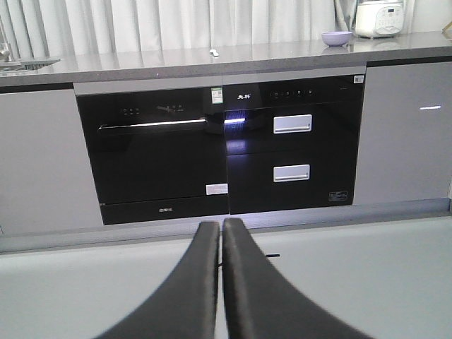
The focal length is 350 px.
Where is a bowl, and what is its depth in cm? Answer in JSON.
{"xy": [335, 39], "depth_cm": 156.4}
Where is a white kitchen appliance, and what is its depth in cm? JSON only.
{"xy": [380, 17], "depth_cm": 175.4}
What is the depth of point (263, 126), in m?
1.552
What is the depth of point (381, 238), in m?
1.670
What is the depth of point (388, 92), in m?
1.529
